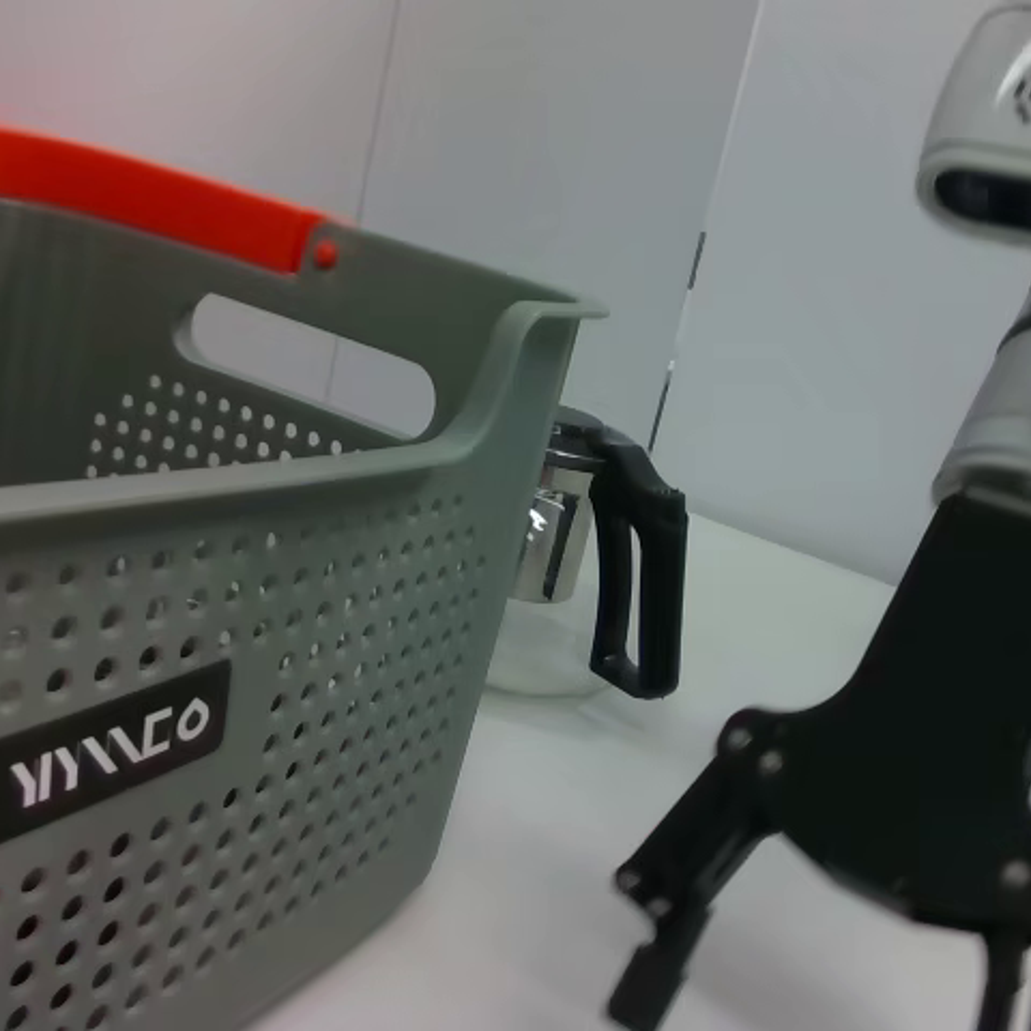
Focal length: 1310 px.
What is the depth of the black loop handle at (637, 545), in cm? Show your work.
True size: about 11.0 cm
Edge pixels: (636, 444), (640, 696)
Size in pixels = sqrt((640 - 636)^2 + (696 - 444)^2) = 252 px
Distance from the camera = focal length * true size / size in pixels = 1310 * 11.0 / 252 = 57.2 cm
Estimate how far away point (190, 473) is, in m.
0.248
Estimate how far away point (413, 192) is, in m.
0.675
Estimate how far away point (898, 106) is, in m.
0.898
